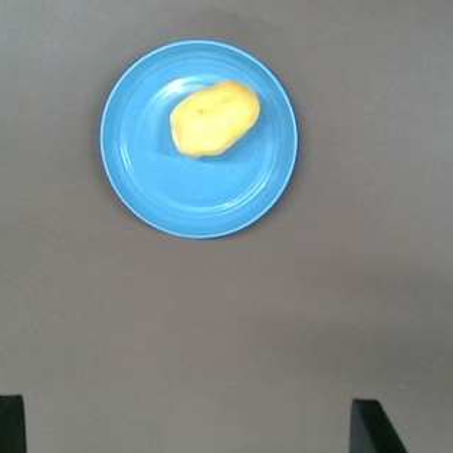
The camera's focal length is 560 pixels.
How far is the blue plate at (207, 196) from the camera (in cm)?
56.6
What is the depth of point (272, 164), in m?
0.575
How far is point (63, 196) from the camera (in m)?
0.593
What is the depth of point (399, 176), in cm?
59.1
